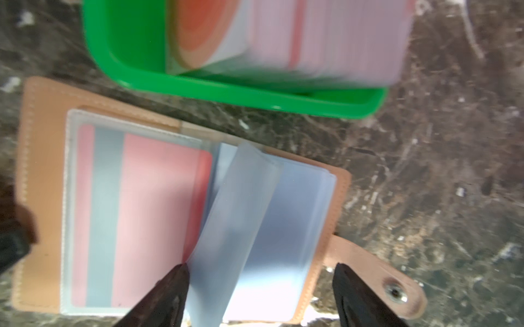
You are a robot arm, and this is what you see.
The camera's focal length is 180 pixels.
Input: gripper cam: up or down to line up with the tan card holder at pixel (50, 98)?
Output: up
Input: What's the remaining forward stroke to the tan card holder at pixel (50, 98)? Use centimeters.
Output: 2.1 cm
Input: how far left-right is the tan card holder at pixel (50, 98) relative to the hand
Use centimeters.
Output: 9.2 cm left
